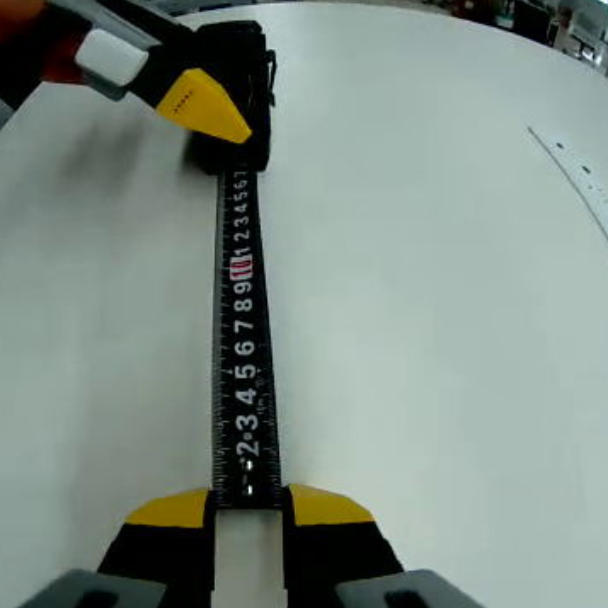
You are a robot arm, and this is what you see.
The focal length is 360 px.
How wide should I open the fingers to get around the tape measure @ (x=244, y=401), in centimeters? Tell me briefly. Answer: About 2.1 centimeters, judging by the image.
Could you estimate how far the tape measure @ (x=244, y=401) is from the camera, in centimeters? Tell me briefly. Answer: The tape measure @ (x=244, y=401) sits about 12.6 centimeters away.
